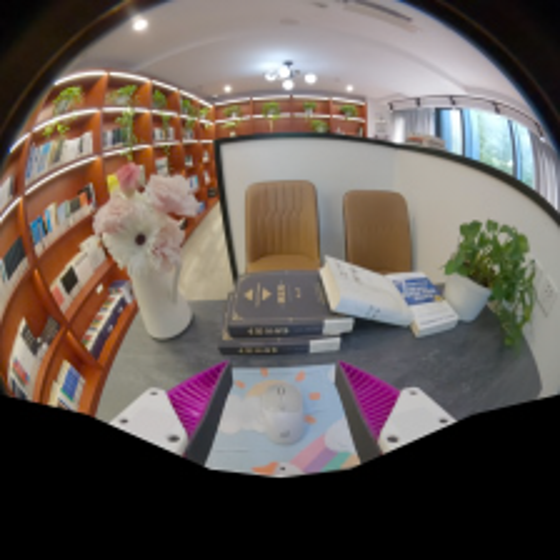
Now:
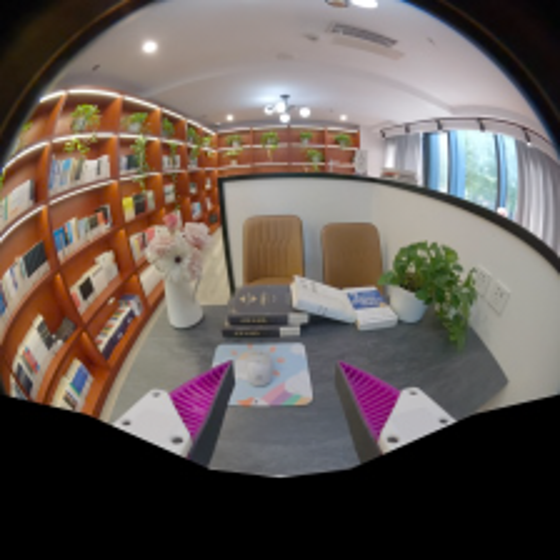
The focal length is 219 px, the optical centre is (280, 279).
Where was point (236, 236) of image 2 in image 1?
[237, 207]
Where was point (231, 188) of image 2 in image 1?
[230, 152]
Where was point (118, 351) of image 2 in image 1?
[109, 347]
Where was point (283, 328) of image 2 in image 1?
[315, 341]
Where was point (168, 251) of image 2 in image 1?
[121, 225]
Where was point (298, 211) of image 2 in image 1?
[311, 176]
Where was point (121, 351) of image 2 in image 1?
[111, 347]
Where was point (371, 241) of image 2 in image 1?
[399, 213]
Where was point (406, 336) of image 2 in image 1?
[466, 341]
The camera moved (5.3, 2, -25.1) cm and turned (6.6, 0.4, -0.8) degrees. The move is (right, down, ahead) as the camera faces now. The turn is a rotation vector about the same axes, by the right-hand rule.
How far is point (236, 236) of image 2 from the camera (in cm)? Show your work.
Same point in image 1: (237, 207)
Lens distortion: small
Without the rotation = (237, 207) rotated by (-6.6, -0.4, 0.8) degrees = (238, 233)
Parallax in y = 233 - 236 = -3 px, too small to triangulate
Estimated depth ≈ 162.1 cm
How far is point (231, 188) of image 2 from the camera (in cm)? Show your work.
Same point in image 1: (230, 152)
Lens distortion: too large to triangulate
Estimated depth ≈ 145.5 cm
